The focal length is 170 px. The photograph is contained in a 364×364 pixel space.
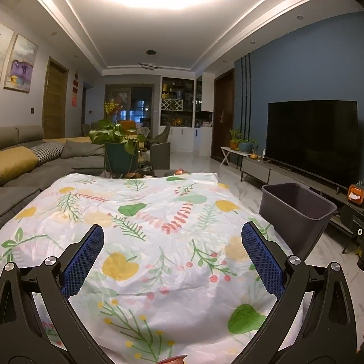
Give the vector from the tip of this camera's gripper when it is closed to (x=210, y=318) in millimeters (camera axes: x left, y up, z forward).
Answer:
(-53, -177, 68)

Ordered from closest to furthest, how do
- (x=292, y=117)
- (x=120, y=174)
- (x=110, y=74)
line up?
(x=120, y=174), (x=292, y=117), (x=110, y=74)

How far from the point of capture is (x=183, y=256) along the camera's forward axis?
300 millimetres

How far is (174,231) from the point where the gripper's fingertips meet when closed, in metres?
0.255

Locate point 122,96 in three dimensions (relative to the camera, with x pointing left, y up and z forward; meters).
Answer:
(1.812, 2.618, 4.572)

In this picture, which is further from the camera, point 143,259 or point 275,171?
point 275,171

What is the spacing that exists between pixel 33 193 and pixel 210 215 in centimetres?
109.4

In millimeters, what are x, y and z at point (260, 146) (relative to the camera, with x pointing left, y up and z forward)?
(-1345, 607, 2668)

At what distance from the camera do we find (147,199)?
1.716ft

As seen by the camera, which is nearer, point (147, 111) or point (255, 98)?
point (255, 98)

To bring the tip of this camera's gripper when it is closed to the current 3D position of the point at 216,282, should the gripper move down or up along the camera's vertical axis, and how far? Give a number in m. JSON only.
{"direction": "down", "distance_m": 0.138}

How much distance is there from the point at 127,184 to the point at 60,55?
137.14 inches

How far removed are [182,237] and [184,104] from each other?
17.040 ft

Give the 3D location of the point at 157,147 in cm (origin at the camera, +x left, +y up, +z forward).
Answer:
(34.5, 48.3, 231.7)

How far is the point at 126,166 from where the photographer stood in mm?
794

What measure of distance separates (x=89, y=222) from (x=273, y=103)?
253.1 centimetres

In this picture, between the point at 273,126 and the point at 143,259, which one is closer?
the point at 143,259

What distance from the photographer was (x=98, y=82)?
4.157m

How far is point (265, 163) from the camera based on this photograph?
2.165 m

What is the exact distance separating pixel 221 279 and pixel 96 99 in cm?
559.7

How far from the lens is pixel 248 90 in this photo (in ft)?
9.124

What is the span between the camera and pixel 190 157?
14.322 ft

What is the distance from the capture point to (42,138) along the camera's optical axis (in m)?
1.812

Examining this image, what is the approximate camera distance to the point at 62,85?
2503mm

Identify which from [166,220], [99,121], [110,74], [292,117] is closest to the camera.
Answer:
[166,220]

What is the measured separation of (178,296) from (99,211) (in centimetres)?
30.1

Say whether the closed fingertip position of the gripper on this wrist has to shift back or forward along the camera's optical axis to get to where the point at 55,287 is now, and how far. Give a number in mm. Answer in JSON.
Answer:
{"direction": "back", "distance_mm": 86}
